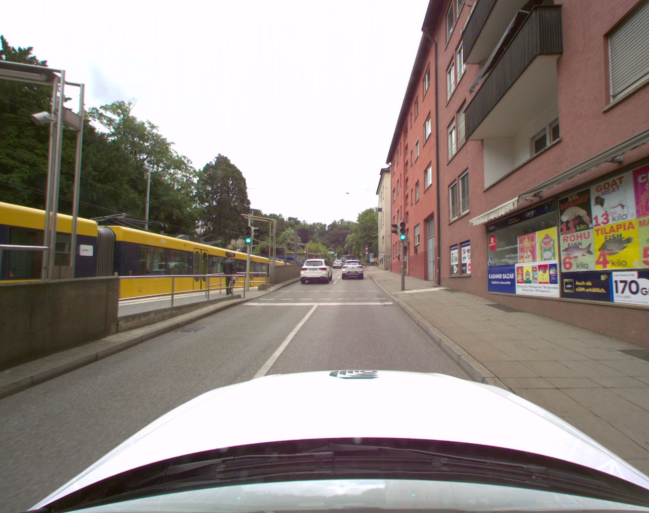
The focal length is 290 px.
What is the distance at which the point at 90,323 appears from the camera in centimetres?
537

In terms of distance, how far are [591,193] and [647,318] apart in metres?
2.32

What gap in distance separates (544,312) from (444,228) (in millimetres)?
7727

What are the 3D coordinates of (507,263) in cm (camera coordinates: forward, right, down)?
(814, 538, 20)

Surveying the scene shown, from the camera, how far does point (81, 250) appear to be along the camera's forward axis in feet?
29.3

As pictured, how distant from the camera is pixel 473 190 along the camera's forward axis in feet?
33.5

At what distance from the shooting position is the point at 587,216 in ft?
16.7

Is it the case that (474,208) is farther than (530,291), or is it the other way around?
(474,208)

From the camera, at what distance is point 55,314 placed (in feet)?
15.8

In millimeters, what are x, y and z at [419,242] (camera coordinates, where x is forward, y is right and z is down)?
(18374, 6214, -892)

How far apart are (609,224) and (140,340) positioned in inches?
338

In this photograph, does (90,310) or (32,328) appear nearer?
(32,328)

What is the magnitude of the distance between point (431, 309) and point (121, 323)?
6.95 metres

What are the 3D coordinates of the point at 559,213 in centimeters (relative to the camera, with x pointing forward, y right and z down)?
(580, 499, -91)

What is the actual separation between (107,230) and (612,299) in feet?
43.4

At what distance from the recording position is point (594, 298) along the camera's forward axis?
4875 millimetres

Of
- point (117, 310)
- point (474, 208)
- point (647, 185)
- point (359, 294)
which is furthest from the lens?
point (359, 294)

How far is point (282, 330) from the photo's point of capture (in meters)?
6.53

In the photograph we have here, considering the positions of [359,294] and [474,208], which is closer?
[474,208]

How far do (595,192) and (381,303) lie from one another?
6.48 metres

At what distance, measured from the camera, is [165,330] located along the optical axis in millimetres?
6661

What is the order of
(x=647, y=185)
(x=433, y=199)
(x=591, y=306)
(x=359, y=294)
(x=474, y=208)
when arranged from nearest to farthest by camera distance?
(x=647, y=185)
(x=591, y=306)
(x=474, y=208)
(x=359, y=294)
(x=433, y=199)

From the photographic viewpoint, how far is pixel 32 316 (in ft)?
14.8
